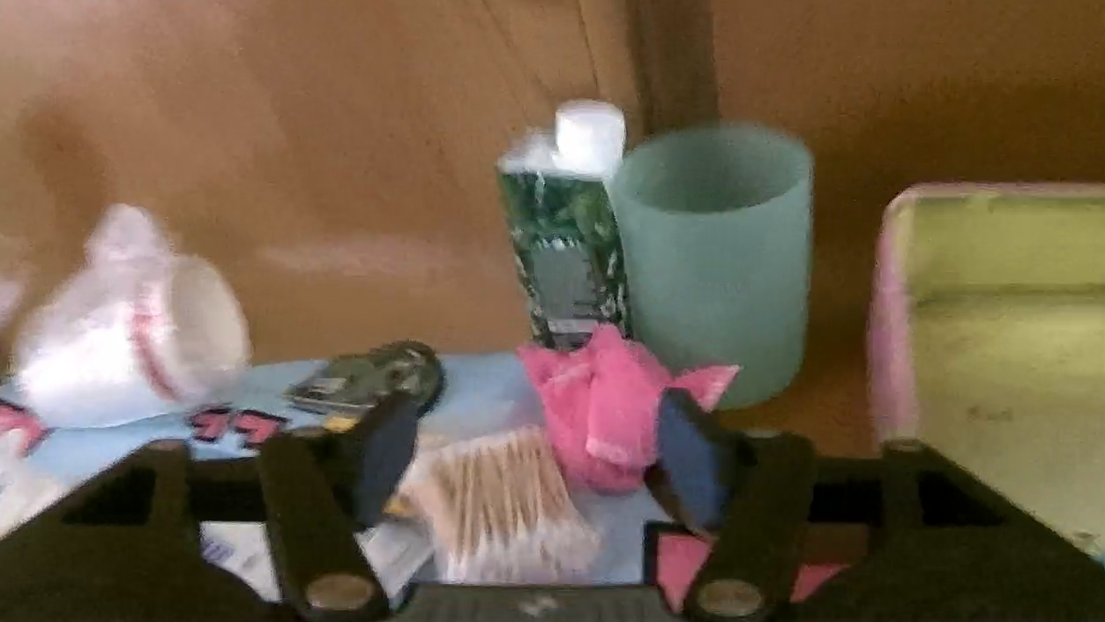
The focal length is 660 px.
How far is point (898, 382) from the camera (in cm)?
17.6
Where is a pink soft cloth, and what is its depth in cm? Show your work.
Position in the image: (601, 391)
Opposite edges: (587, 485), (634, 342)
Apparent size = √((634 − 587)² + (485 − 342)²) = 151 px
True size ≈ 5.6 cm
Distance from the camera = focal length × true size / apparent size = 660 × 5.6 / 151 = 24.5 cm
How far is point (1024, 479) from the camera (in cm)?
19.0
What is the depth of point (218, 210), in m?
0.377
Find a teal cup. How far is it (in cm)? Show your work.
Position in the image: (714, 272)
Opposite edges: (626, 263), (810, 267)
Apparent size = √((810 − 626)² + (267 − 263)²) = 184 px
True size ≈ 7.3 cm
Distance from the camera = focal length × true size / apparent size = 660 × 7.3 / 184 = 26.2 cm
